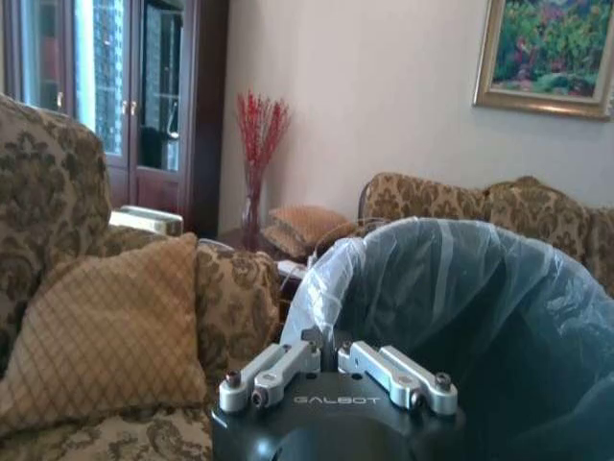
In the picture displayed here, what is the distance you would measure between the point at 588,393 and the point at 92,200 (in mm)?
1230

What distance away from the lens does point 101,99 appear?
7.042 ft

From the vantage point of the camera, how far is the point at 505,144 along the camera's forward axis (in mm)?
2039

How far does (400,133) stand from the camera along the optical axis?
7.040ft

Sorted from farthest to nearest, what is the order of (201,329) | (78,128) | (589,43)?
(589,43) > (78,128) > (201,329)

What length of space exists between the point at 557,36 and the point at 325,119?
58.14 inches

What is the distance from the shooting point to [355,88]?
7.133 feet

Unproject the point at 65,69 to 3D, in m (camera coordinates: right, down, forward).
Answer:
(-1.685, -0.833, 2.132)

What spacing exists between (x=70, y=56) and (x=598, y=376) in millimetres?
2834

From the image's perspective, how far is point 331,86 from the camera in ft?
7.22

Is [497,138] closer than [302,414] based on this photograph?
No

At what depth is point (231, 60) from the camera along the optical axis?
2.31 m

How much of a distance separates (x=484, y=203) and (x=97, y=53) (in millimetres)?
2635

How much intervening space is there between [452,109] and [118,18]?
2.26 m

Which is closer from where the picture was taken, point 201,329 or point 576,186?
point 201,329

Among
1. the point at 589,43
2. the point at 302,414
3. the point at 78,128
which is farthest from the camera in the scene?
the point at 589,43

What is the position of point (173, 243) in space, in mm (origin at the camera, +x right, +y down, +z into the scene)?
(-426, 27, 961)

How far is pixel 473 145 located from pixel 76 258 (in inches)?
85.57

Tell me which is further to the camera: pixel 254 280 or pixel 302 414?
pixel 254 280

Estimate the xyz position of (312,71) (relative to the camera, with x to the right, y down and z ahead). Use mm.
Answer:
(8, -854, 2217)

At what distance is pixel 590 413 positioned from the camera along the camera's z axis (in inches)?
8.67

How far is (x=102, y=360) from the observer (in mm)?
700

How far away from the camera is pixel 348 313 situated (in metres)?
0.22
